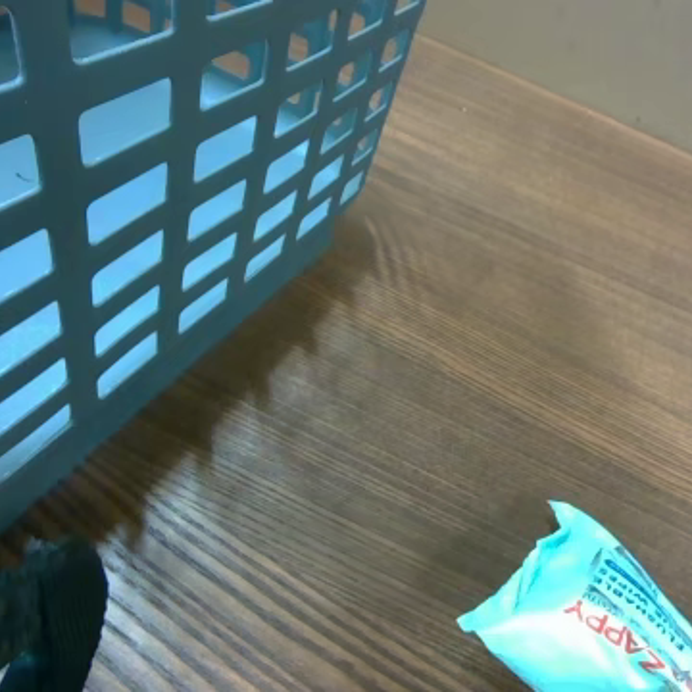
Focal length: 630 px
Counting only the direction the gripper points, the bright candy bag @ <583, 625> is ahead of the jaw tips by 2.4 in.
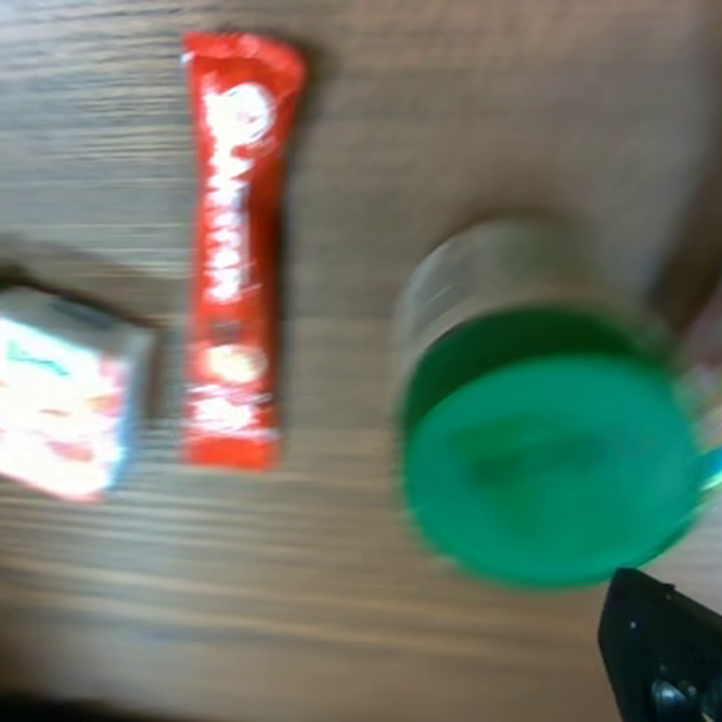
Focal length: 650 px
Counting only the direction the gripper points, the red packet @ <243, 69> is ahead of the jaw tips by 4.6 in.
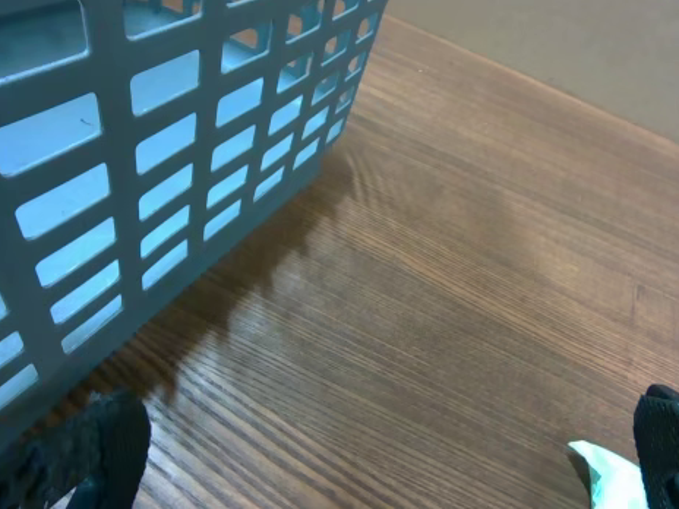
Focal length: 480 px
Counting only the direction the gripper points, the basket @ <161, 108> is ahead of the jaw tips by 2.9 in.
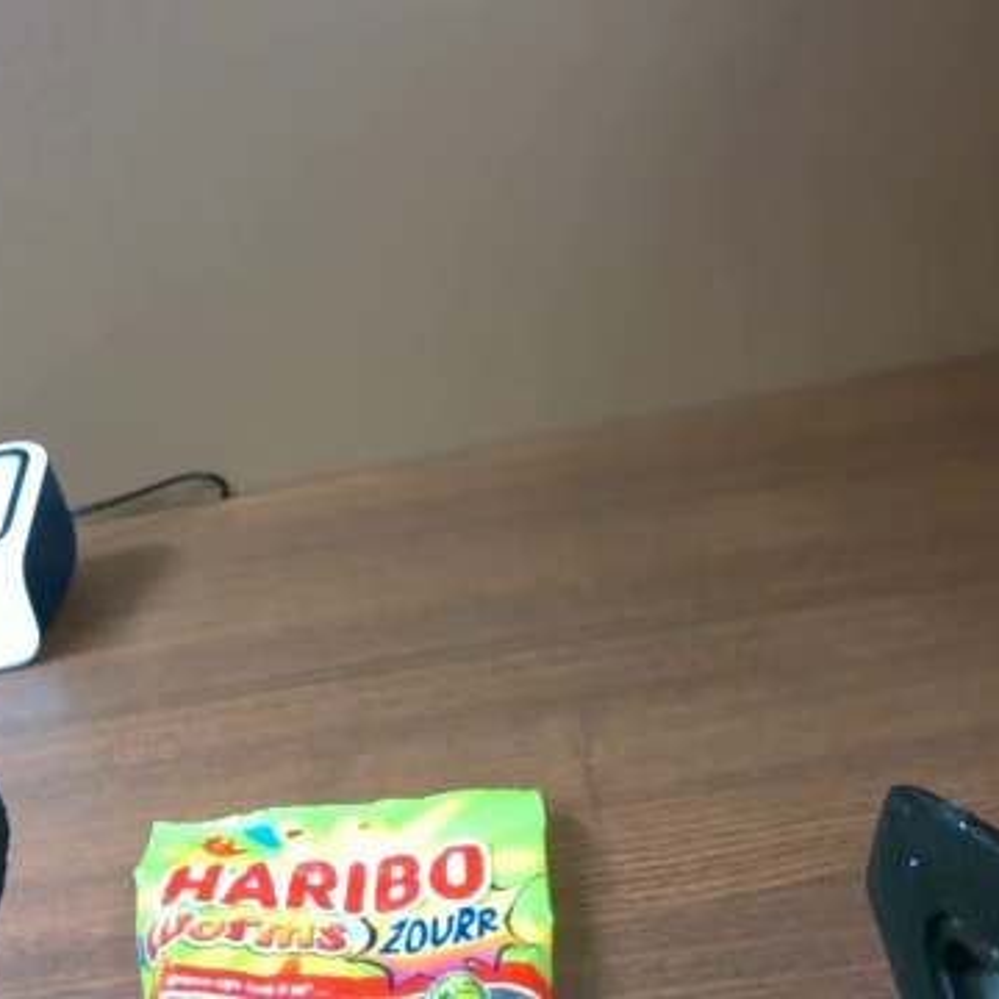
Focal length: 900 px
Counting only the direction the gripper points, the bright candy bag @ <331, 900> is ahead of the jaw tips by 5.2 in.
